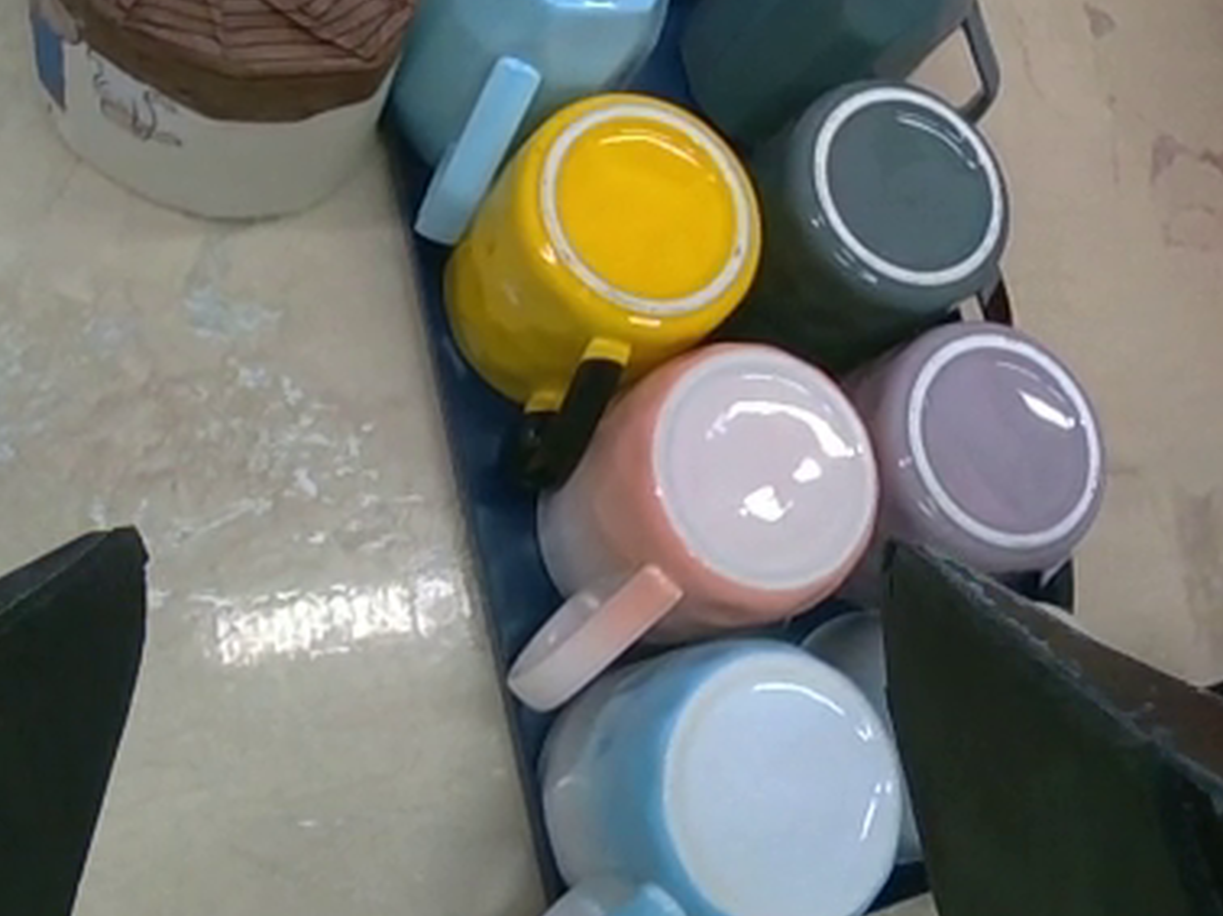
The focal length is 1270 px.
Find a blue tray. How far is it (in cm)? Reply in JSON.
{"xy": [480, 422], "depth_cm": 43.7}
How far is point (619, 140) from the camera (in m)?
0.392
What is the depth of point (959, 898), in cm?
11.9
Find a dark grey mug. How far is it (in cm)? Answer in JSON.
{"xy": [884, 195], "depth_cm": 41.4}
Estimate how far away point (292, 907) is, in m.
0.376
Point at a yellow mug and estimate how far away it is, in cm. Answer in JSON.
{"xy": [603, 260], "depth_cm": 37.7}
